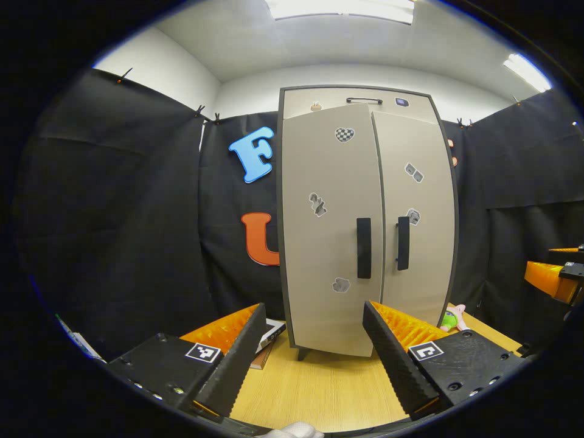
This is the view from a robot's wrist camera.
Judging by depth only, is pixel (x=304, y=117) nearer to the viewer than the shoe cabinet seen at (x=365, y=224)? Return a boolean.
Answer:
False
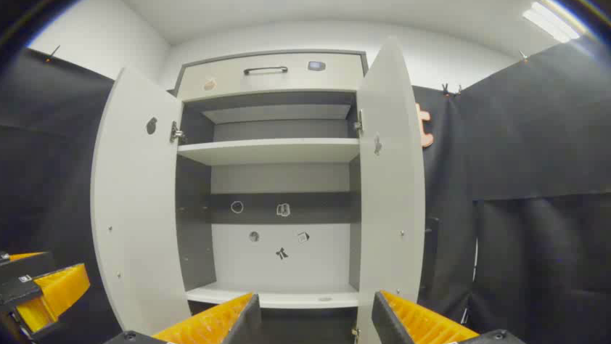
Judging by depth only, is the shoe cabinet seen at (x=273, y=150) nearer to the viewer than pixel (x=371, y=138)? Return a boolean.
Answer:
False
